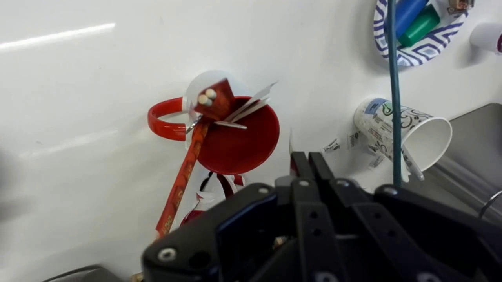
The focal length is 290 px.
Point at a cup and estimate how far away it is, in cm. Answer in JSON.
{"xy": [487, 32], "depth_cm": 43.6}
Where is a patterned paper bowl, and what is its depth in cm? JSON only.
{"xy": [415, 55], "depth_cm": 40.7}
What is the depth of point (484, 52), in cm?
48.7
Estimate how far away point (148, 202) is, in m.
0.420
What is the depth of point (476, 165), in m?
0.457
